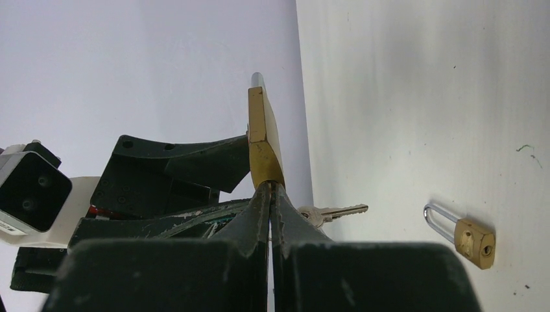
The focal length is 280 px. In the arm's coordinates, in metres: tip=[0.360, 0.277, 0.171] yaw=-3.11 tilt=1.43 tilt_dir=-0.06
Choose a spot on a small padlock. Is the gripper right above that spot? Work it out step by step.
Small padlock: pixel (472, 238)
Spot straight below the gripper: (540, 158)
Gap right in the picture ≈ 0.011 m (measured parallel to the ground, though from here the point appears left of the landing spot)
Gap up in the picture ≈ -0.076 m
Picture right, in the arm's axes = (cos(yaw), sin(yaw)) = (cos(-3.11), sin(-3.11)) = (-1.000, -0.032)
Picture up, in the arm's axes = (-sin(yaw), cos(yaw)) = (0.032, -1.000)
Move = gap right · picture right + gap up · picture up = 0.011 · (-1.000, -0.032) + (-0.076) · (0.032, -1.000) = (-0.013, 0.076) m
Target = tip + move = (0.360, 0.277) + (-0.013, 0.076) = (0.347, 0.353) m
Length of the move = √((-0.013)² + 0.076²) = 0.077 m
Lined up (within 0.02 m)? 0.077 ≥ 0.02, so no
